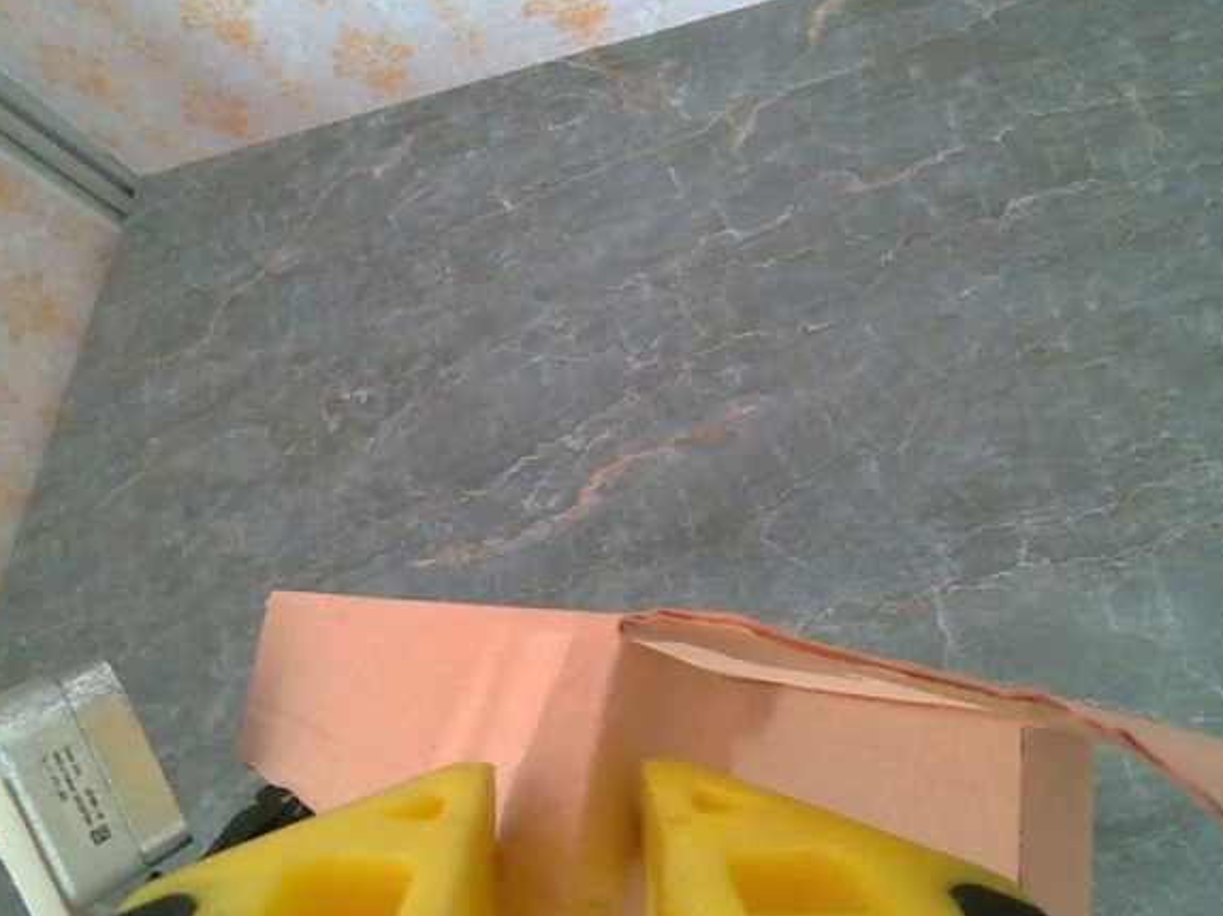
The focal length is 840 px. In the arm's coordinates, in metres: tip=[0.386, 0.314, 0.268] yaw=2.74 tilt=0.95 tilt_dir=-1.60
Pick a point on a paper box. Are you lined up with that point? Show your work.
Paper box: at (588, 829)
Spot straight below the gripper: (566, 796)
Offset right in the picture ≈ 0.006 m
Offset up in the picture ≈ -0.003 m
Picture right, in the arm's axes = (cos(yaw), sin(yaw)) = (cos(2.74), sin(2.74)) = (-0.920, 0.391)
Picture up, in the arm's axes = (-sin(yaw), cos(yaw)) = (-0.391, -0.920)
Move = offset right · picture right + offset up · picture up = 0.006 · (-0.920, 0.391) + (-0.003) · (-0.391, -0.920) = (-0.004, 0.005) m
Goal = tip + move = (0.386, 0.314) + (-0.004, 0.005) = (0.382, 0.319) m
Distance to move = √((-0.004)² + 0.005²) = 0.006 m
Lined up (within 0.02 m)? 0.006 < 0.02, so yes
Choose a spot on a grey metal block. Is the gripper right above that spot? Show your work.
Grey metal block: at (73, 780)
Spot straight below the gripper: (566, 796)
Offset right in the picture ≈ -0.110 m
Offset up in the picture ≈ 0.005 m
Picture right, in the arm's axes = (cos(yaw), sin(yaw)) = (cos(2.74), sin(2.74)) = (-0.920, 0.391)
Picture up, in the arm's axes = (-sin(yaw), cos(yaw)) = (-0.391, -0.920)
Move = offset right · picture right + offset up · picture up = -0.110 · (-0.920, 0.391) + 0.005 · (-0.391, -0.920) = (0.099, -0.048) m
Goal = tip + move = (0.386, 0.314) + (0.099, -0.048) = (0.485, 0.266) m
Distance to move = √(0.099² + (-0.048)²) = 0.110 m
Lined up (within 0.02 m)? 0.110 ≥ 0.02, so no
